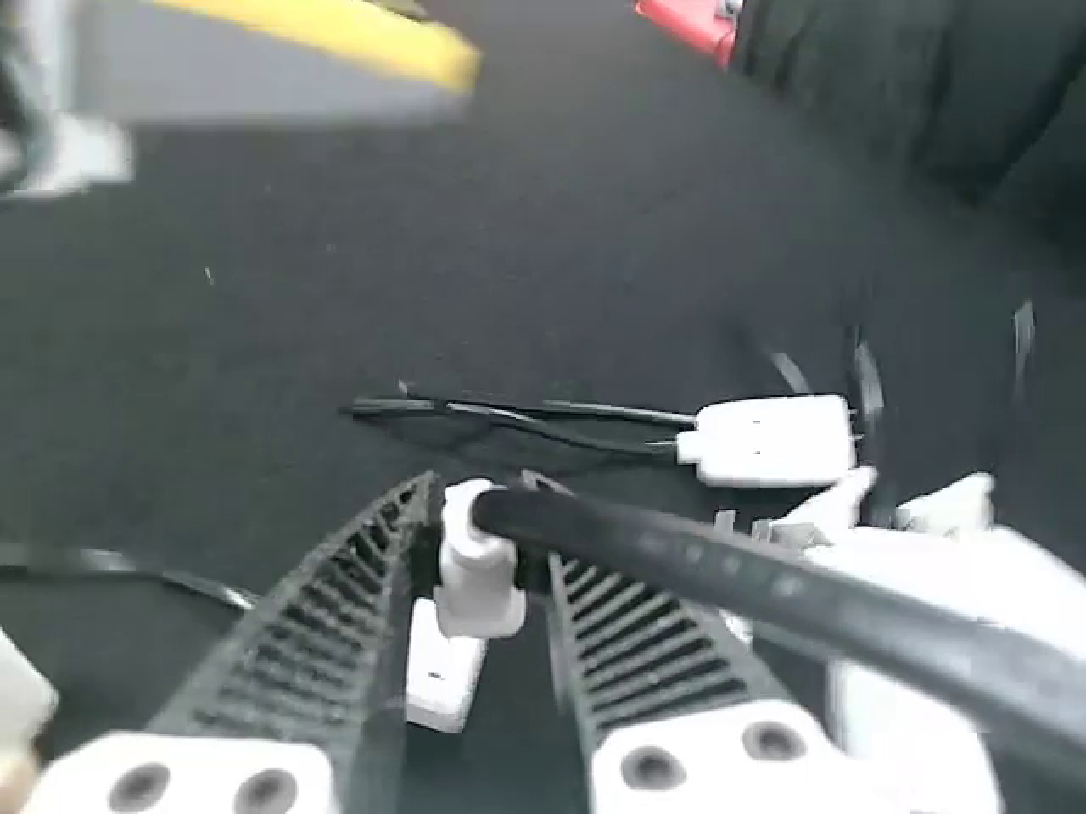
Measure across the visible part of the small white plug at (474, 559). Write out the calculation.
True size ~ 1.2 cm
Opposite edges: (438, 566), (516, 553)
Apparent size = sqrt((516 - 438)**2 + (566 - 553)**2) = 79 px
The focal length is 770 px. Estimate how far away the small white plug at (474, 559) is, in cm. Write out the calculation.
Distance from the camera = focal length * true size / apparent size = 770 * 1.2 / 79 = 11.7 cm
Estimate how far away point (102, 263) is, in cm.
35.1
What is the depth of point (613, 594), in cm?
9.9
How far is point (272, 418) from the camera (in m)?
0.297
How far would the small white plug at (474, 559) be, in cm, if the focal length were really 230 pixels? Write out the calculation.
Distance from the camera = focal length * true size / apparent size = 230 * 1.2 / 79 = 3.5 cm
